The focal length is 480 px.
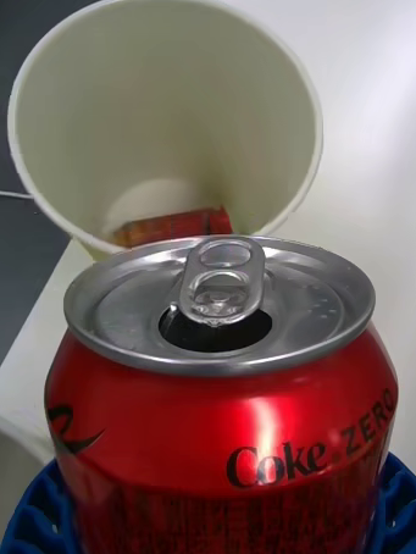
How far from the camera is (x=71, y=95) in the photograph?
37.6 centimetres

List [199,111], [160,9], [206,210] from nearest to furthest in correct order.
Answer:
[160,9] → [199,111] → [206,210]

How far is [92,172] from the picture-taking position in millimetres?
451

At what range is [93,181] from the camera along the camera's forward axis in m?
0.46

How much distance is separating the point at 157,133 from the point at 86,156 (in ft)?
0.25

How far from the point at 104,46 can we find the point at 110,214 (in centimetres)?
18.0

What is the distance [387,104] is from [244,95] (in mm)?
322

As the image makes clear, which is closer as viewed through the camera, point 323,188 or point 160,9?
point 160,9

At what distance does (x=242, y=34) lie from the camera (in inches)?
14.18

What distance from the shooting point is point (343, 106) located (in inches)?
24.61

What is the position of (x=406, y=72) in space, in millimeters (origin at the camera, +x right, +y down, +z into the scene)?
(272, -279, 650)

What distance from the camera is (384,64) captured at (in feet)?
2.14

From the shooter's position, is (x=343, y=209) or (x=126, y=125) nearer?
(x=126, y=125)

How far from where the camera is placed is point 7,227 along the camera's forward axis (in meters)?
1.32

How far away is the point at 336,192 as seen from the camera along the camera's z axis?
0.58 metres

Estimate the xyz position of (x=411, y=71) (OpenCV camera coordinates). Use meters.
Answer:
(0.279, -0.281, 0.651)

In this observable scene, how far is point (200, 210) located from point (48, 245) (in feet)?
3.01

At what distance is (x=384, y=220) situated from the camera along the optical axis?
578mm

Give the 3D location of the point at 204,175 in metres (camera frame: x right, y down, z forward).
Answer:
(-0.003, -0.107, 0.511)

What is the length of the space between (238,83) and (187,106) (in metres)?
0.06

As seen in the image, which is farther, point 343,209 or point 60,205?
point 343,209

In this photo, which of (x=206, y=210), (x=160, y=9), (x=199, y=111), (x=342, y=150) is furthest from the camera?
(x=342, y=150)

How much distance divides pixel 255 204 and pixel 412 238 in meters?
0.24
